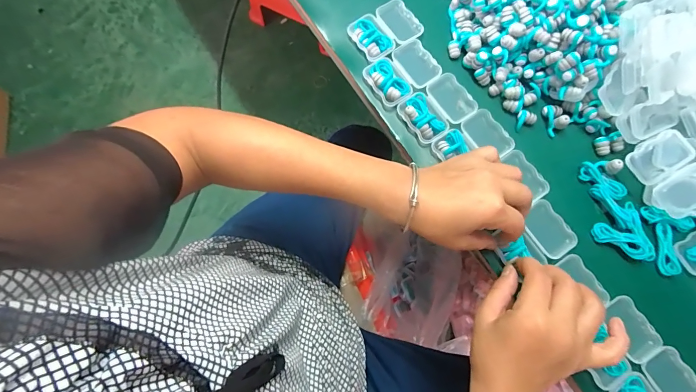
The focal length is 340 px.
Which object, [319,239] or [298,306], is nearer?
[298,306]

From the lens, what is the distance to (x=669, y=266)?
0.33 meters

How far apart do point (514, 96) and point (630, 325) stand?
255 mm

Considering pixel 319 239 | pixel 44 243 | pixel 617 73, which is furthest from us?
pixel 319 239

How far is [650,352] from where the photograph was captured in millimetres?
312

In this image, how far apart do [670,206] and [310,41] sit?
1.14 m

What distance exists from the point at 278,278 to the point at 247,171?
0.443 ft

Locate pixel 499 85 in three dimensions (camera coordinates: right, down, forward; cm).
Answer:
(16.7, -12.1, 36.5)

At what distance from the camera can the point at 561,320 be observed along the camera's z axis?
0.848 ft

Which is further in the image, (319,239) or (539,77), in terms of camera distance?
(319,239)

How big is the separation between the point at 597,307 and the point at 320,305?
272 millimetres

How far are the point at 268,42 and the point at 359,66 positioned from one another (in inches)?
39.23

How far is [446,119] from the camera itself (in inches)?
14.32

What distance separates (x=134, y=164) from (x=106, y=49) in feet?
4.52

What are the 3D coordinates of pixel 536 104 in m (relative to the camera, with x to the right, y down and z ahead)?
(0.211, -0.103, 0.370)

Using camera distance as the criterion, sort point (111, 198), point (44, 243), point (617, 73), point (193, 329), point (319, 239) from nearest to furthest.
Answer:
point (44, 243) → point (111, 198) → point (193, 329) → point (617, 73) → point (319, 239)

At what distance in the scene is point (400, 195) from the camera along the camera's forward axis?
283 millimetres

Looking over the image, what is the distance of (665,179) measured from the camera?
323 mm

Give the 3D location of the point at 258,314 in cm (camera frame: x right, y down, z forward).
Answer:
(-8.1, 10.7, 31.6)

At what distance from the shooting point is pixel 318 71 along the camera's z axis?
1.22 meters

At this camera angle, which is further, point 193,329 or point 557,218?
point 557,218

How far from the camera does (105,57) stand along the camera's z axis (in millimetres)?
1245

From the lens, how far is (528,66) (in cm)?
35.8
